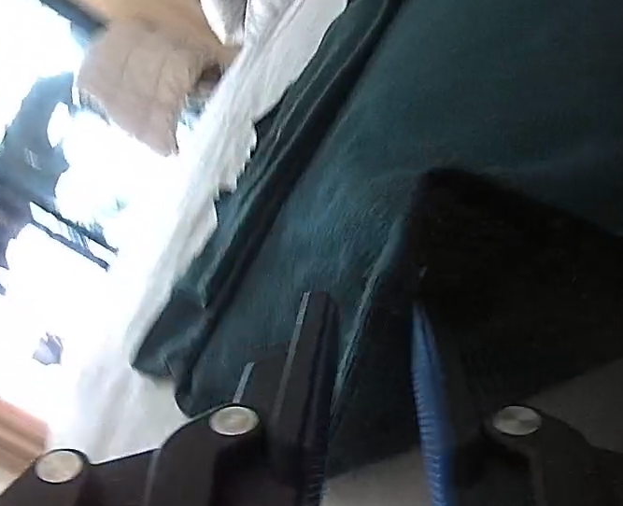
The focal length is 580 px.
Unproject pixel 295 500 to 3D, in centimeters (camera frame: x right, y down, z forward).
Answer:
(-0.3, 3.4, 7.5)

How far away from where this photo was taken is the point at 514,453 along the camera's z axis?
7.5 centimetres

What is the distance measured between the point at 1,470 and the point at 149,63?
1.984m

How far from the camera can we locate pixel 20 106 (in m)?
2.952

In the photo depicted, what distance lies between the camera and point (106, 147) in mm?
3164

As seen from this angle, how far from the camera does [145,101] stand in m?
2.463

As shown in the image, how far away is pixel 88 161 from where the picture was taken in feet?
10.243

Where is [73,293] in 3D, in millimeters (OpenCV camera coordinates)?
(-1584, 310, 3643)

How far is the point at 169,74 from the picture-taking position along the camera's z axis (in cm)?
247.9

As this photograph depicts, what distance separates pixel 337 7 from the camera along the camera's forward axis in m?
0.844

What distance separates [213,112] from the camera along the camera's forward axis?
1566 millimetres

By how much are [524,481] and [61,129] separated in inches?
134.20

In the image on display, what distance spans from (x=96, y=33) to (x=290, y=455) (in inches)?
122.51

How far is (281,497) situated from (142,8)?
9.560 ft

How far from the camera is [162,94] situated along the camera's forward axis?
2482 mm

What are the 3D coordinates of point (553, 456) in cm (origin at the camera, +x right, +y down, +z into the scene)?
(3.2, 2.9, 7.1)

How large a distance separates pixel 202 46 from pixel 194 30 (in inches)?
5.18
